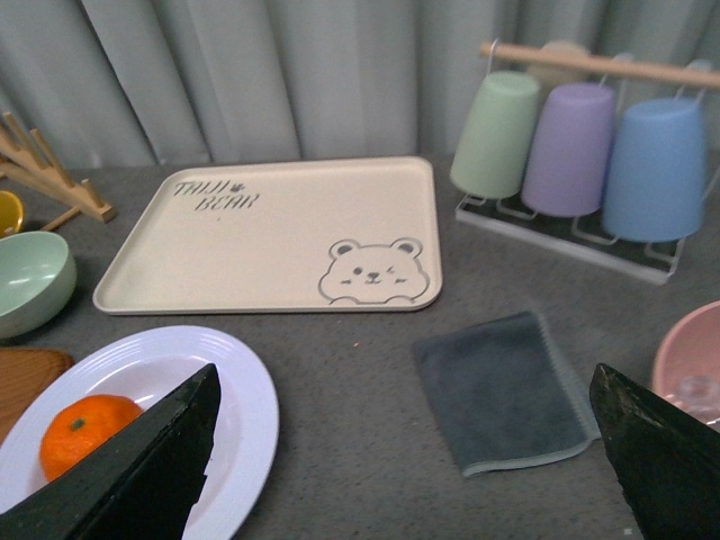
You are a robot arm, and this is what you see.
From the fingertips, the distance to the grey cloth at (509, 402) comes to 29.1 centimetres.
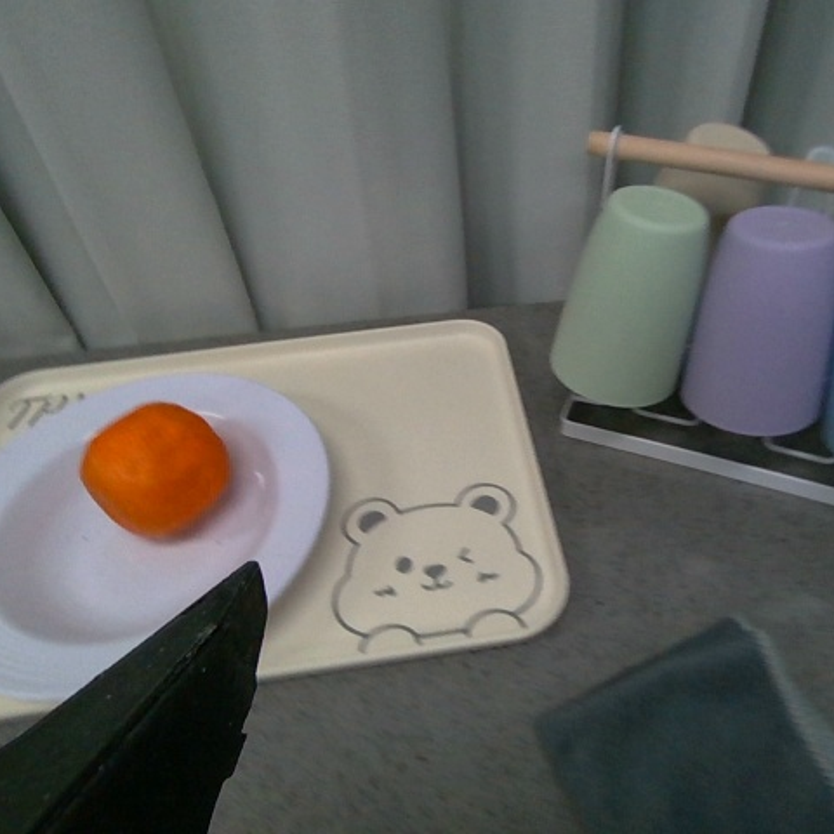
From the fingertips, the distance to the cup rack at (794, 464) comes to 37.6 centimetres.
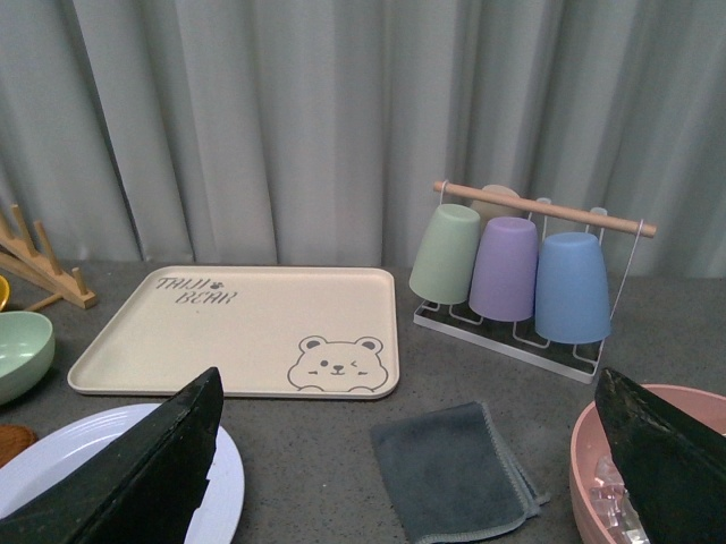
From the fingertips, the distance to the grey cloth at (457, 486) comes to 34.1 centimetres.
